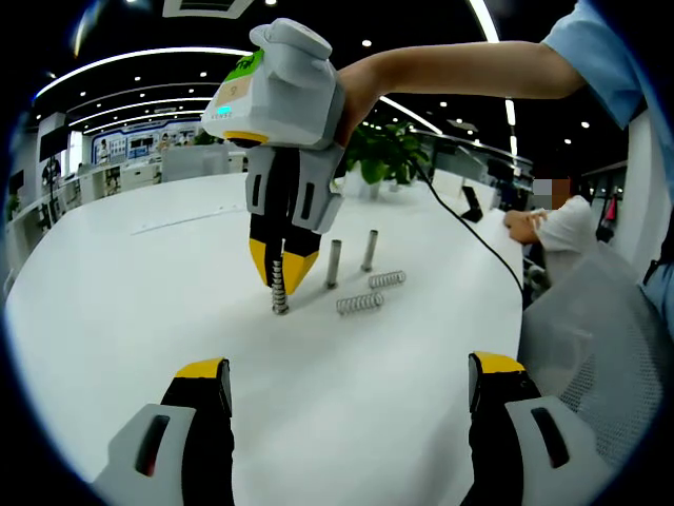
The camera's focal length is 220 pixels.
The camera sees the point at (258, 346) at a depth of 17.5 cm.
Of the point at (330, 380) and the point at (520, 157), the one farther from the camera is the point at (520, 157).
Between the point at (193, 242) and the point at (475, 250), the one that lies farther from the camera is the point at (475, 250).
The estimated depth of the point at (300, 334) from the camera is 19.7 cm.
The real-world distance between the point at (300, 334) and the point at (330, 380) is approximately 5.5 cm.
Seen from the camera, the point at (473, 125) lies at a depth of 444.2 cm.
